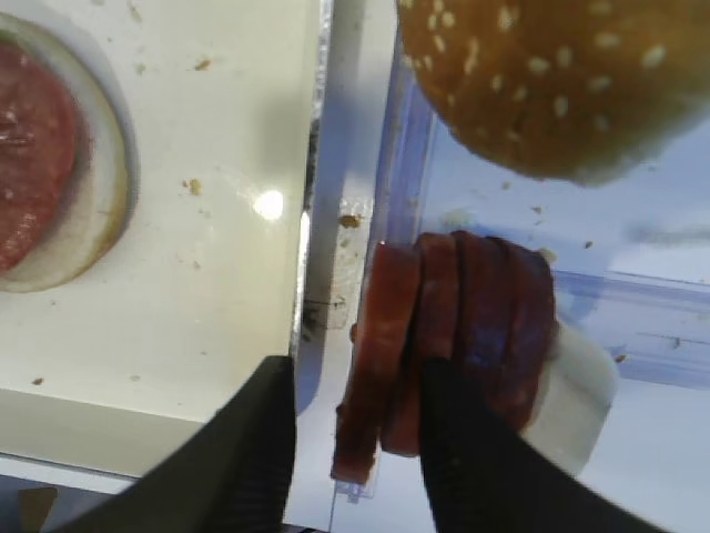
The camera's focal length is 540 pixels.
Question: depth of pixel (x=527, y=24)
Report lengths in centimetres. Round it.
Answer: It's about 8 cm away.

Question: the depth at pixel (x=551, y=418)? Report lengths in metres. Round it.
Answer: Somewhere near 0.14 m.

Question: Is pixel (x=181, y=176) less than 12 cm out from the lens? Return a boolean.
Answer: False

